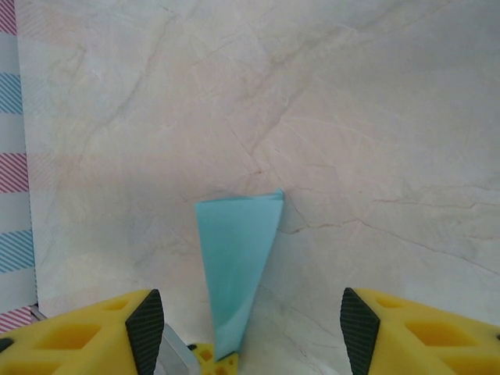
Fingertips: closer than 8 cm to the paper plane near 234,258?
no
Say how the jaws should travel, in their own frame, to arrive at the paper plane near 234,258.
1.2 cm left / 9.0 cm down / 13.3 cm forward
